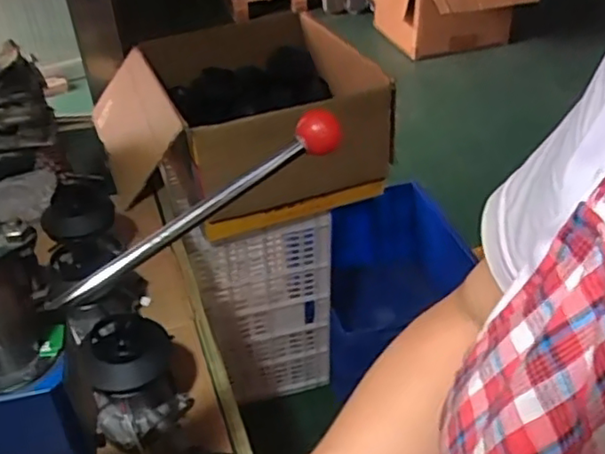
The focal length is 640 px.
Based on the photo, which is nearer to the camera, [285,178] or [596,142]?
[596,142]

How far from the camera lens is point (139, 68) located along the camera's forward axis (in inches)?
52.89

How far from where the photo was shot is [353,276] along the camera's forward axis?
6.933 feet

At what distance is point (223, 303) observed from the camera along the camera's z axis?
4.643 feet

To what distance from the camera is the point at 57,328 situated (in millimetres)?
386

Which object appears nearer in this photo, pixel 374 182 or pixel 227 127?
pixel 227 127

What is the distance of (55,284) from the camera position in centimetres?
81.9

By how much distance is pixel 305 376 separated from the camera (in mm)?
1648

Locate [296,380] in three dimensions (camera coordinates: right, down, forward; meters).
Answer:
(-0.017, 0.394, 1.646)

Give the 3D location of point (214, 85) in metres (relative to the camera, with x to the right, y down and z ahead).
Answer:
(-0.205, -0.328, 1.469)

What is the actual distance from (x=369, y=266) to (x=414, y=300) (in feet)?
0.614

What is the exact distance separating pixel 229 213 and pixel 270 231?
5.78 inches

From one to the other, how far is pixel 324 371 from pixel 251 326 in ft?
0.958

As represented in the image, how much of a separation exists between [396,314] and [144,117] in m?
1.064

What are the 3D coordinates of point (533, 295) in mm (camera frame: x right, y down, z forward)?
(84, 25, 239)

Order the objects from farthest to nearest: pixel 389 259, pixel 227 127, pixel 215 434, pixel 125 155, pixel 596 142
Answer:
1. pixel 389 259
2. pixel 125 155
3. pixel 227 127
4. pixel 215 434
5. pixel 596 142

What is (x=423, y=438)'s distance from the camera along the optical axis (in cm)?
35.5

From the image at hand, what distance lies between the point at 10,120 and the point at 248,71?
0.541 m

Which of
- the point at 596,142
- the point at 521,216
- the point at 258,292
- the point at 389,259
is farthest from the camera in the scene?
the point at 389,259

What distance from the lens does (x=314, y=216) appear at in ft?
4.397

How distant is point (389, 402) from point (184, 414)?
0.479 meters

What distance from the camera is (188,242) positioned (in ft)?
4.251

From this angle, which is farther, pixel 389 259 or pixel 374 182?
pixel 389 259
